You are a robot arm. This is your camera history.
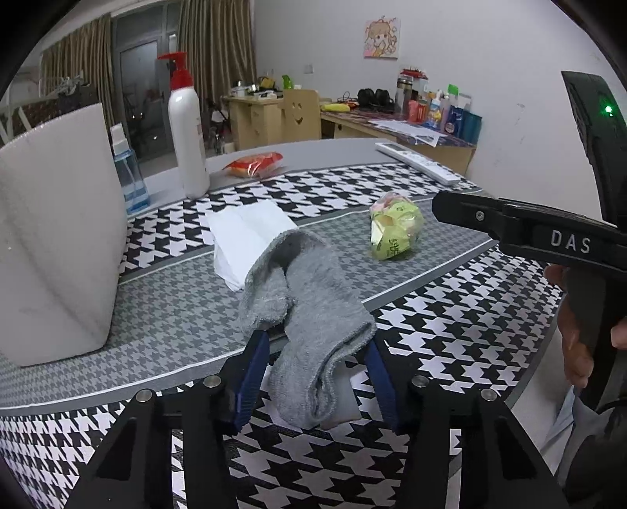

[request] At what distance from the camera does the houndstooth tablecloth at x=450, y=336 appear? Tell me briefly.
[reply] The camera is 152 mm from the houndstooth tablecloth at x=450, y=336.
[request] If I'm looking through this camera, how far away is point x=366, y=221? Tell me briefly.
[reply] I'd say 246 mm.
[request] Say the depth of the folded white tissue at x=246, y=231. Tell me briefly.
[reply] About 205 mm from the camera.
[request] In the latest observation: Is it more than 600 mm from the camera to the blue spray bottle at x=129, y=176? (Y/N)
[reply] N
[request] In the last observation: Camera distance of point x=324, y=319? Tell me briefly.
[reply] Looks like 120 mm.
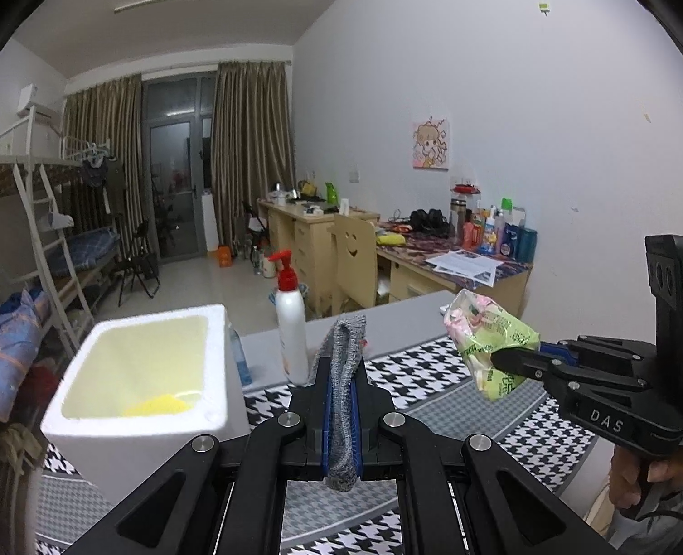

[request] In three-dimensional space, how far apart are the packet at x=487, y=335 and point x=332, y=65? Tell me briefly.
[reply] They're about 3036 mm apart.
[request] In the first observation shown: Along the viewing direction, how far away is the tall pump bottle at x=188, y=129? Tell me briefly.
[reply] It's about 212 mm away.
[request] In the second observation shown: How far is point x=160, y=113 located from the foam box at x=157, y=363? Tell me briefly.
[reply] roughly 4027 mm
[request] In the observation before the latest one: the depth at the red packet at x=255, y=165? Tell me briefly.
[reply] Its depth is about 302 mm.
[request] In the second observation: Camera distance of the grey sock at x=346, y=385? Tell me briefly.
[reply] 98 mm from the camera.
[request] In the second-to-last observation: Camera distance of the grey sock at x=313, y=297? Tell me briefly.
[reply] Looks like 134 mm.
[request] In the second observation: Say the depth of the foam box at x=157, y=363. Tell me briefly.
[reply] 266 mm.
